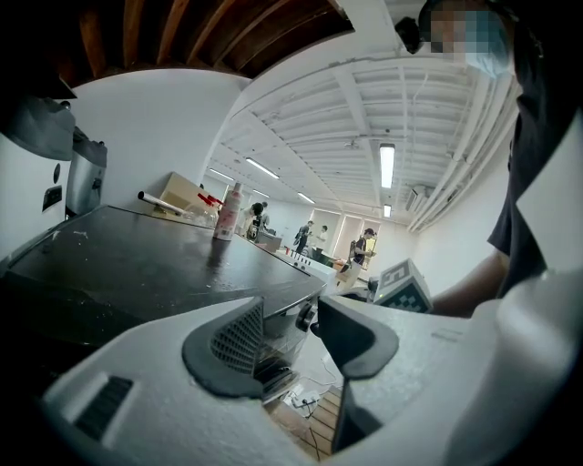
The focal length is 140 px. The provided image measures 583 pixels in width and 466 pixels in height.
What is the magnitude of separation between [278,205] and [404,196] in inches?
160.18

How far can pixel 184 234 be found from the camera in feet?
1.19

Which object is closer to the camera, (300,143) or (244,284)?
(244,284)

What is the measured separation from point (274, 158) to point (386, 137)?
9.264ft

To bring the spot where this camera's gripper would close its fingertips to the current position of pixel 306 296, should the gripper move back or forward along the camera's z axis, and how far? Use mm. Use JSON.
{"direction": "forward", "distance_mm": 149}

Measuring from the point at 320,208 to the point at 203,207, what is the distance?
14.493 feet

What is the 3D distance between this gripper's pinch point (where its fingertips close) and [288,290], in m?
0.16

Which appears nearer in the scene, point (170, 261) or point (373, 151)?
point (170, 261)

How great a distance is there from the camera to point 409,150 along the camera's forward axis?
61.26 inches

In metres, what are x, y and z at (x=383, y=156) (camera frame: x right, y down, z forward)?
(1.221, -1.012, 1.524)

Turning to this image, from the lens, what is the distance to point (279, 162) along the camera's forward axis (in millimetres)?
3638

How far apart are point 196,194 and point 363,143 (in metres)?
2.21

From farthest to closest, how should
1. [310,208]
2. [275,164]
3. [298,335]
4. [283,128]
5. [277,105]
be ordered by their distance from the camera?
[310,208] → [275,164] → [283,128] → [277,105] → [298,335]

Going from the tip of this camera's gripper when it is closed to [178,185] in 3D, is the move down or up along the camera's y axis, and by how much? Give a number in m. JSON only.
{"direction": "up", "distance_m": 0.477}

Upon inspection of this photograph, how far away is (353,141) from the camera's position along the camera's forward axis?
1619mm

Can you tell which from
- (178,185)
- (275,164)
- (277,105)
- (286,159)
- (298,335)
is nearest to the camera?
(298,335)

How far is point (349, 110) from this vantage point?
54.70 inches

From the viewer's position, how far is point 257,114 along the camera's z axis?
192.4cm

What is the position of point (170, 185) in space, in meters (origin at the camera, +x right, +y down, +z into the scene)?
(-1.077, -0.407, 0.950)

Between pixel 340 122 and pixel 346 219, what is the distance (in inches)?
130.00

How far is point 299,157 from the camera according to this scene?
3072mm

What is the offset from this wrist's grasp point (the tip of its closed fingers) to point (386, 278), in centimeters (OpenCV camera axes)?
(14.1, 2.3, 7.9)

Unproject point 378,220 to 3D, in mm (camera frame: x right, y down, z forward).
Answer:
(2877, -356, 4213)

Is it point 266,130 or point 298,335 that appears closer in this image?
point 298,335

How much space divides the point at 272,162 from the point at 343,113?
265.2 centimetres

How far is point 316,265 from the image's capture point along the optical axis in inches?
123.56

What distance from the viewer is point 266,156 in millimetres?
3457
